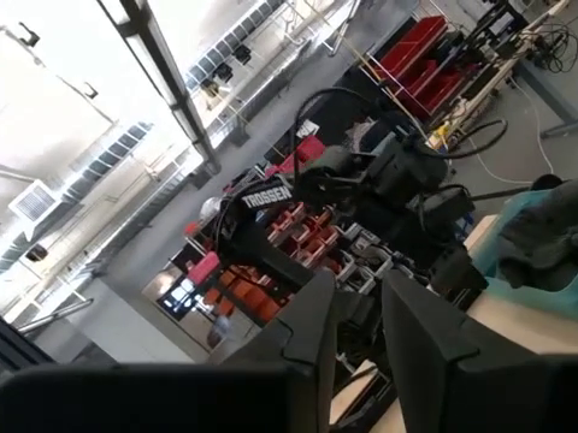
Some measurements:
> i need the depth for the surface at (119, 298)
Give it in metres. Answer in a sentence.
The surface at (119, 298) sits 4.774 metres from the camera.
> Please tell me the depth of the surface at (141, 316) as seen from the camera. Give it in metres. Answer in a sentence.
Along the camera's viewing axis, the surface at (141, 316) is 4.759 metres out.
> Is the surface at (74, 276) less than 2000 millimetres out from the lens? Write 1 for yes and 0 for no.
0
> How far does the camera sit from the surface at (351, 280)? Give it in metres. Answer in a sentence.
The z-distance from the camera to the surface at (351, 280) is 2.309 metres.
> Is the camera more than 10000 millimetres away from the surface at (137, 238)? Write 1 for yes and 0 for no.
0
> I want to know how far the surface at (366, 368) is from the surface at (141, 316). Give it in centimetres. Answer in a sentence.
The real-world distance between the surface at (366, 368) and the surface at (141, 316) is approximately 450.9 centimetres.
